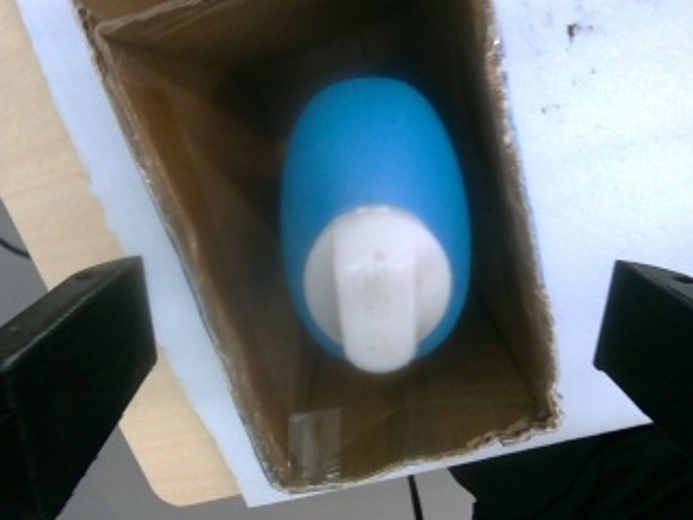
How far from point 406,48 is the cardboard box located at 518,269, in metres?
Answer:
0.173 metres
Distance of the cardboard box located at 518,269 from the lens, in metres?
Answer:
0.138 metres
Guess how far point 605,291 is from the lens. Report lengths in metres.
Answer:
0.299 metres
